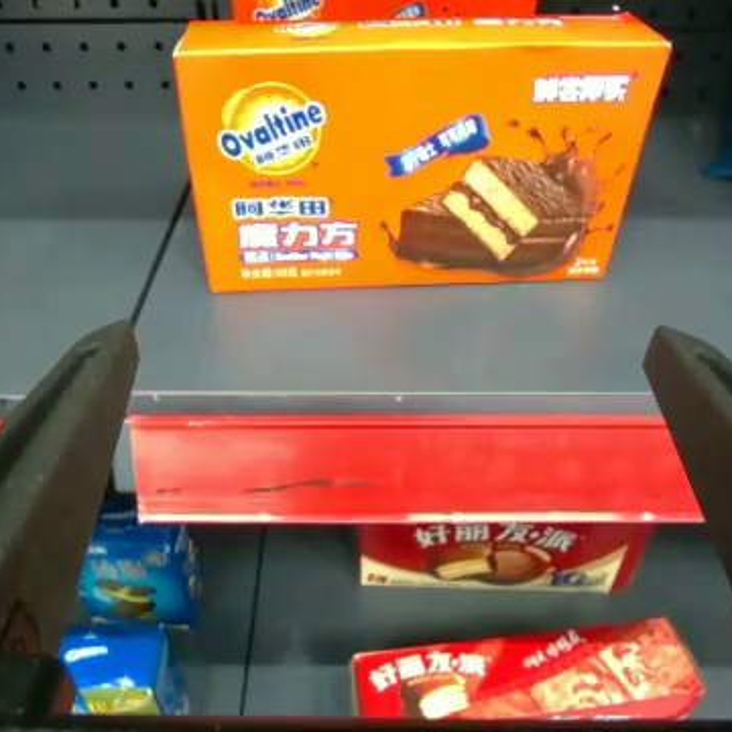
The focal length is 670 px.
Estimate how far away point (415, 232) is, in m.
0.329
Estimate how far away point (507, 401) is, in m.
0.264
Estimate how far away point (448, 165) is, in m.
0.313
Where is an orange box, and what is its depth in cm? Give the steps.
Pixel: (413, 149)
Edges: (187, 157), (639, 149)
Apparent size = √((639 - 187)² + (157 - 149)²) = 452 px
Actual size ≈ 21.2 cm
Depth = focal length × actual size / apparent size = 670 × 21.2 / 452 = 31.4 cm
